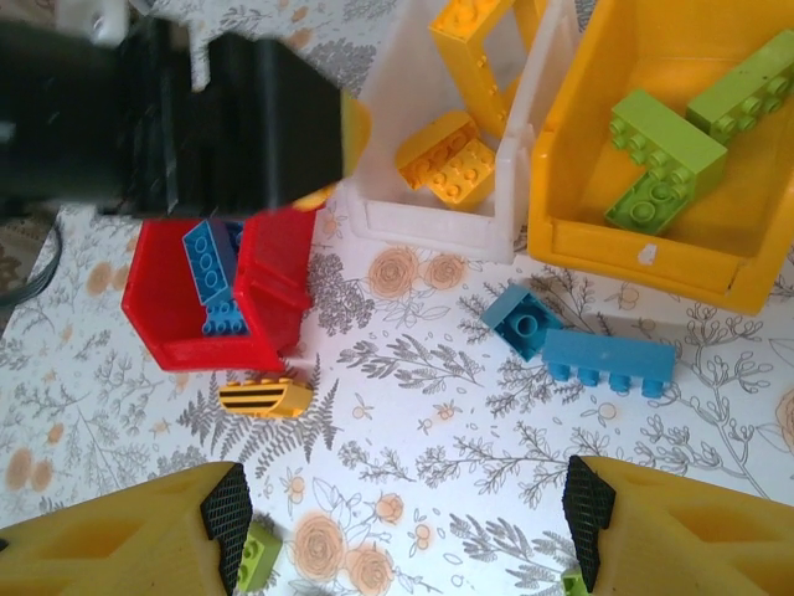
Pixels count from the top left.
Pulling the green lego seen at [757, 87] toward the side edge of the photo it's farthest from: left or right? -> Left
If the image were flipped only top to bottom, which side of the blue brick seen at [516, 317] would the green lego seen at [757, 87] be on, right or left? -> Right
